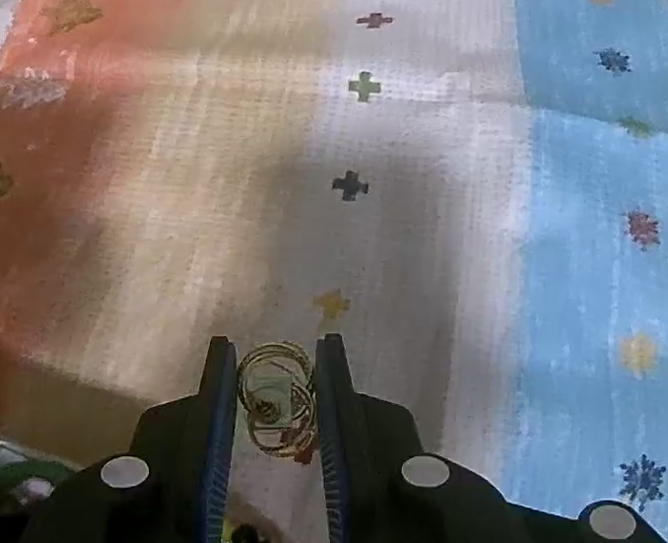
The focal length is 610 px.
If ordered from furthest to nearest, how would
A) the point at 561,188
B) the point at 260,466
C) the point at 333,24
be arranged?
the point at 333,24 > the point at 561,188 > the point at 260,466

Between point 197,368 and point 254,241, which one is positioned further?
point 254,241

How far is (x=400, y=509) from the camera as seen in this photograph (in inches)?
3.14

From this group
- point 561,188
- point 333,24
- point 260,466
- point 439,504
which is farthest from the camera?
point 333,24

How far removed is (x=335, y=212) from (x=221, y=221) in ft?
0.169

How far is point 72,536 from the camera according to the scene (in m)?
0.066

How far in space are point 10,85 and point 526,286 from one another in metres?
0.299

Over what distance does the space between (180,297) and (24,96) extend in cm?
16.2

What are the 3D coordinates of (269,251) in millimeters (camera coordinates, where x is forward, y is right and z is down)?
(264, -28, -9)

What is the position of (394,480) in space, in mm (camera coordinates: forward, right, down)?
(83, 9, 30)

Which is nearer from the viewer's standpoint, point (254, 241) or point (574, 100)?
point (254, 241)

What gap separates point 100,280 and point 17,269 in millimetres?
44

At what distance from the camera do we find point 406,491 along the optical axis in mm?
80

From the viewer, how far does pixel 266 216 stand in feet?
0.890

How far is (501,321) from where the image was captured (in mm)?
246

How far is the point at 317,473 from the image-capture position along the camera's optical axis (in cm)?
22.4

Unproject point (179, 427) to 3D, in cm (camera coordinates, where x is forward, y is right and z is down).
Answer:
(9.3, -2.4, 2.5)

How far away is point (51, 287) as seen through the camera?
254 mm

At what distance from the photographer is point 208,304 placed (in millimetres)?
254

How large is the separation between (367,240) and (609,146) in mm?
132

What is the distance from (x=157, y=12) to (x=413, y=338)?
244mm

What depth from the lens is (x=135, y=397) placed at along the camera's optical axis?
0.235 metres

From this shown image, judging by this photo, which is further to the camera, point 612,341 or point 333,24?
point 333,24
